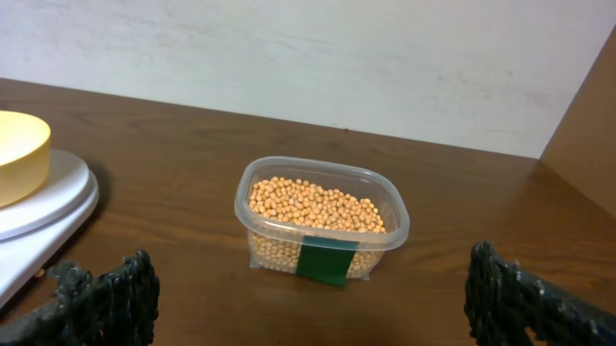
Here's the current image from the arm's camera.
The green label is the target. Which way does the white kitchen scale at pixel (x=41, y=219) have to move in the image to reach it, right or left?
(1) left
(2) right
2
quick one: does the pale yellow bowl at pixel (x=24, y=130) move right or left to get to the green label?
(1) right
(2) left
1
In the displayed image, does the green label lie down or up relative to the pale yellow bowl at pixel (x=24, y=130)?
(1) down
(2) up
1
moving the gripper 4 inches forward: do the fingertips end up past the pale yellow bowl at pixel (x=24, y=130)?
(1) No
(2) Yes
1
